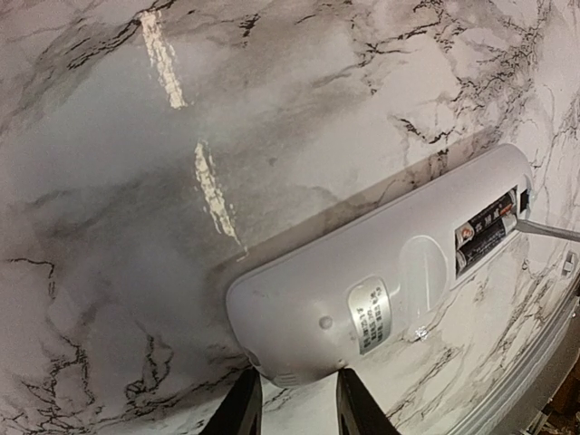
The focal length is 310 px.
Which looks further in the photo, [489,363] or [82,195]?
[489,363]

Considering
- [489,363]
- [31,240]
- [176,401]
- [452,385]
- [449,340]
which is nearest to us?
[31,240]

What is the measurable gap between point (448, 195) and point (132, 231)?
96 mm

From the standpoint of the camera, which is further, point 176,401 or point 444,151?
point 444,151

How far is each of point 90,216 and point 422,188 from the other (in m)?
0.102

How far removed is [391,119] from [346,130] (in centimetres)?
1.9

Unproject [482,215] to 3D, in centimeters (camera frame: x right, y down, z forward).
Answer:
(6.8, -0.3, 9.7)

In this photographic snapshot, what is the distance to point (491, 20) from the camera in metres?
0.108

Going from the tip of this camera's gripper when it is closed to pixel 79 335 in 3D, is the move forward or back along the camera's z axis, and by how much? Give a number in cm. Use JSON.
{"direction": "back", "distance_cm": 2.4}

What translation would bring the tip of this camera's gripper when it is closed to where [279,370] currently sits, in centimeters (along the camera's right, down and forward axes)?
(-0.6, -1.2, -1.4)

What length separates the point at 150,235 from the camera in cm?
7.3

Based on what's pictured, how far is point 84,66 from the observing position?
56mm

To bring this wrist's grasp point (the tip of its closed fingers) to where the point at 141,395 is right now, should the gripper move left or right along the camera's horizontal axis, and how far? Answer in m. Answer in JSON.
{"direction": "left", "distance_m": 0.052}

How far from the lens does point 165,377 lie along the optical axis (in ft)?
0.274

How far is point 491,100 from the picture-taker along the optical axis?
11.7 centimetres

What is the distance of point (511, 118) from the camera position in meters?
0.128

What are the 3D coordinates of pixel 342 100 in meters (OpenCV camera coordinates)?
(0.014, -0.037, 0.087)

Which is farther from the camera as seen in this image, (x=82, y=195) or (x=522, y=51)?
(x=522, y=51)

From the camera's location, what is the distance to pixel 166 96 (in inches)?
2.63

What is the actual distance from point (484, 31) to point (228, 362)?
0.178m

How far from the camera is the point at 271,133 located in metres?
0.080

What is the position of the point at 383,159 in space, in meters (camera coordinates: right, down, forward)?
(0.029, -0.021, 0.098)

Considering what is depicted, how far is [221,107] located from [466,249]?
3.58 inches

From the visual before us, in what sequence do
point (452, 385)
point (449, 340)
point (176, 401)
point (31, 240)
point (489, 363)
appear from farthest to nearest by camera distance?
point (489, 363)
point (452, 385)
point (449, 340)
point (176, 401)
point (31, 240)

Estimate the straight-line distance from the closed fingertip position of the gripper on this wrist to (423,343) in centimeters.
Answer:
7.5

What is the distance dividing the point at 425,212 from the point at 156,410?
4.39 inches

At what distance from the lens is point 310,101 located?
0.083 meters
